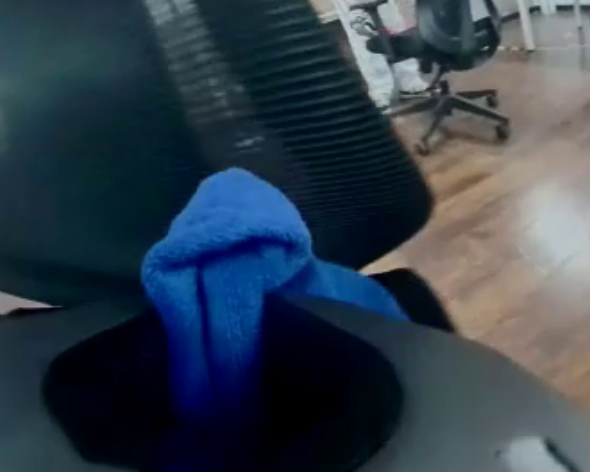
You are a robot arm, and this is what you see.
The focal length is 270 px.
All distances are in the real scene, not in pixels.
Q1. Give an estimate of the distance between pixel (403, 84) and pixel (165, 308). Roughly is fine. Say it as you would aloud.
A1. one thousand nine hundred fifty millimetres

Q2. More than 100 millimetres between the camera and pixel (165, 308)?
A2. nope

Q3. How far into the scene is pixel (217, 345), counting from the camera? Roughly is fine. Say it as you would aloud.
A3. eighty-seven millimetres

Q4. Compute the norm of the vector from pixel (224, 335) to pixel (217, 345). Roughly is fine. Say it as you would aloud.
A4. four millimetres

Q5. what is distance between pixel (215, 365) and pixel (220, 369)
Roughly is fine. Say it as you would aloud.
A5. two millimetres

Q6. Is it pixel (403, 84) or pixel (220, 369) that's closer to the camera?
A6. pixel (220, 369)

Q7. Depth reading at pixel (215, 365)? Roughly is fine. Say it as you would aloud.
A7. eighty-eight millimetres

